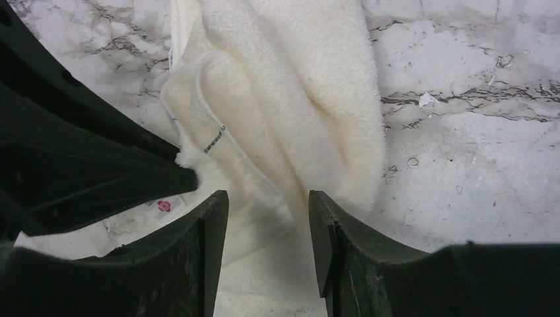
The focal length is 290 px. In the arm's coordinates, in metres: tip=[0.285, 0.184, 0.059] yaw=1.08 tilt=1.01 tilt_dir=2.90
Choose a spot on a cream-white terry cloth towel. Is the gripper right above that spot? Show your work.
Cream-white terry cloth towel: at (271, 95)
Going straight down, the gripper lands at: (275, 195)
Gap right in the picture ≈ 0.001 m
Gap up in the picture ≈ 0.054 m
Picture right, in the arm's axes = (cos(yaw), sin(yaw)) = (cos(1.08), sin(1.08)) = (0.471, 0.882)
Picture up, in the arm's axes = (-sin(yaw), cos(yaw)) = (-0.882, 0.471)
Move = gap right · picture right + gap up · picture up = 0.001 · (0.471, 0.882) + 0.054 · (-0.882, 0.471) = (-0.047, 0.026) m
New position = tip + move = (0.285, 0.184) + (-0.047, 0.026) = (0.238, 0.210) m
Length of the move = √((-0.047)² + 0.026²) = 0.054 m
Lined up (within 0.02 m)? 0.054 ≥ 0.02, so no
